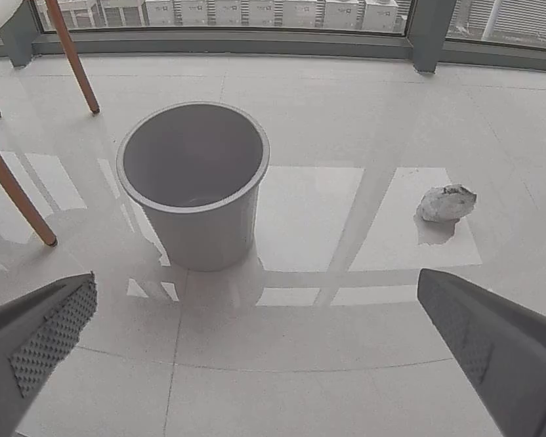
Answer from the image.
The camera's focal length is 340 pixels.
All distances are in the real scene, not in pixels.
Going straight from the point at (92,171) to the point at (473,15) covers 1298 millimetres.
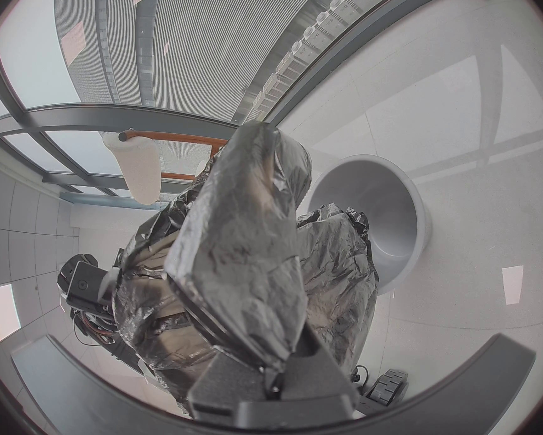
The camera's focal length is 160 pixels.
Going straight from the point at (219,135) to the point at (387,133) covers 973 millimetres.
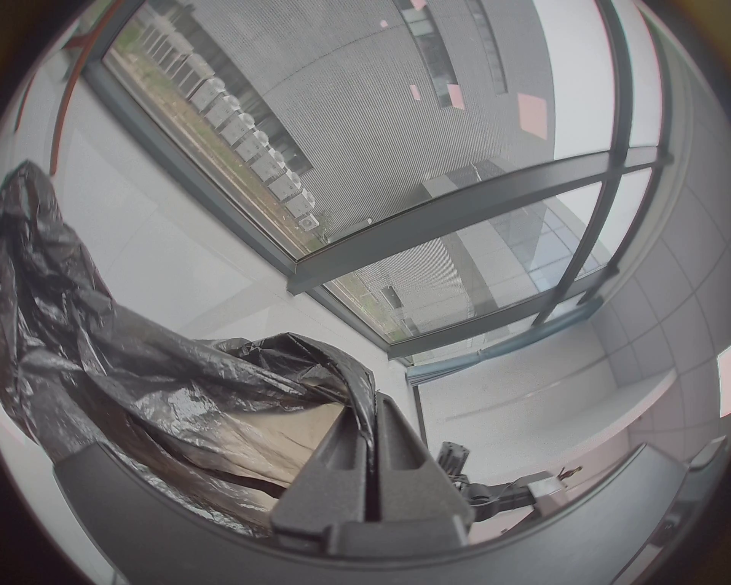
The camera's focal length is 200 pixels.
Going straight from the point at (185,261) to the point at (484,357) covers 2991 millimetres.
